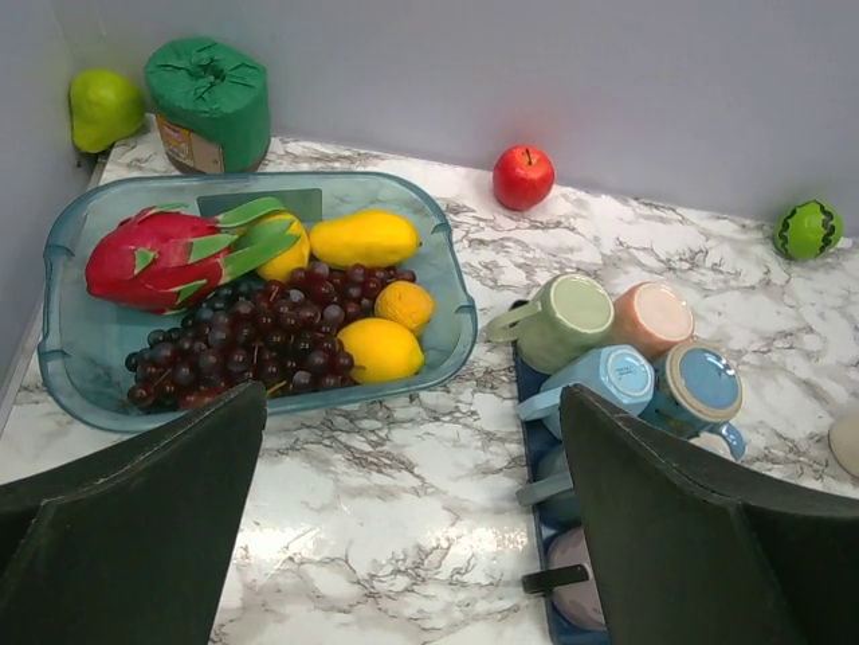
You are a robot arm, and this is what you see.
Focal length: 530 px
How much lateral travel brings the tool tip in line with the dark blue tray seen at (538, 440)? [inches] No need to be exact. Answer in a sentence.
I need to move sideways to line up with the dark blue tray seen at (538, 440), and the move is 5 inches right.
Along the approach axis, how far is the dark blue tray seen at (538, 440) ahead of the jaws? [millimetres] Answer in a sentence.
The forward offset of the dark blue tray seen at (538, 440) from the gripper's fingertips along the gripper's pointing direction is 186 millimetres.
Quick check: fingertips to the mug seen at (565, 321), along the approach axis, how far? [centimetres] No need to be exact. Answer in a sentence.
Looking down the gripper's axis, the fingertips are behind the mug seen at (565, 321) by 26 centimetres.
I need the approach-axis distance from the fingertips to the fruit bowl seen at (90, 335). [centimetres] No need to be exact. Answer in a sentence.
The fruit bowl seen at (90, 335) lies ahead of the gripper tips, along the gripper axis, by 20 centimetres.
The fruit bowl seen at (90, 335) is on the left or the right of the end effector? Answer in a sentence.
To reach the fruit bowl seen at (90, 335), the hand has to go left.
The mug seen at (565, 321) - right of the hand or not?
Yes.
